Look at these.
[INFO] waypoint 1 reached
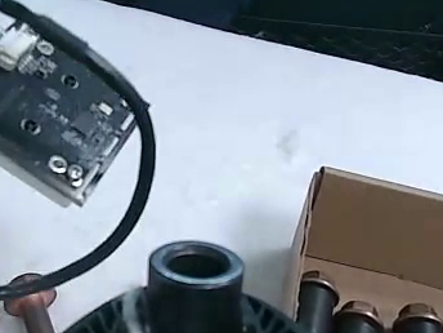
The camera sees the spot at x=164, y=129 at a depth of 326 mm.
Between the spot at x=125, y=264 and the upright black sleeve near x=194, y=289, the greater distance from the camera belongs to the spot at x=125, y=264.
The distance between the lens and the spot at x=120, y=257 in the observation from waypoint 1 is 247 mm.
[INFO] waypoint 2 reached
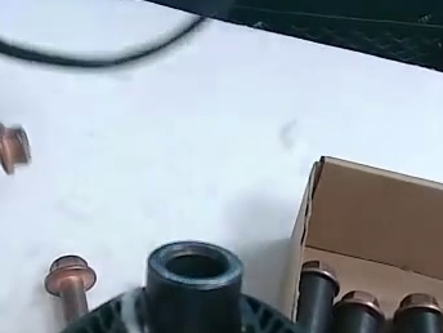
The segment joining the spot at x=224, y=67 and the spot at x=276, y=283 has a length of 174 mm.
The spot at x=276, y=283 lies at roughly 244 mm from the camera.
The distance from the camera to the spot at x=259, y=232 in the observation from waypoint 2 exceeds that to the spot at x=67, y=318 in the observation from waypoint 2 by 59 mm.
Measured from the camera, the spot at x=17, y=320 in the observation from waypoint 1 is 212 mm away.
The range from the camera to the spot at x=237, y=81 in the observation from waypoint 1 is 375 mm.
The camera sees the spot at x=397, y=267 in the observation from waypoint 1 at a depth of 256 mm.
